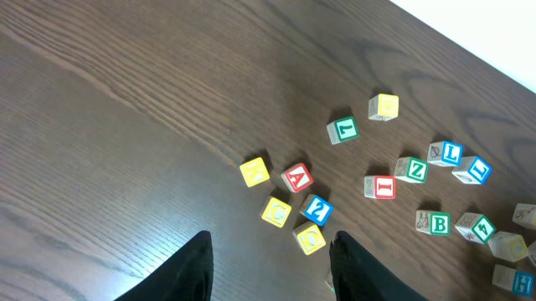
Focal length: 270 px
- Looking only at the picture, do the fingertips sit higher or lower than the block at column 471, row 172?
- Lower
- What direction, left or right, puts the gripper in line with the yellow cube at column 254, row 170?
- Left
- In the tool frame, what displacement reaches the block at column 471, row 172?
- Right by 29.0 cm, then down by 12.6 cm, then forward by 26.3 cm
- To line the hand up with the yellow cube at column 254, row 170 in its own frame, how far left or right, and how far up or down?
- Left by 2.0 cm, then down by 10.4 cm
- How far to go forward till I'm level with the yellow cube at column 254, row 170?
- 23.0 cm
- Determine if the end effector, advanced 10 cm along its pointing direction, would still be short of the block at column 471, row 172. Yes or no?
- Yes
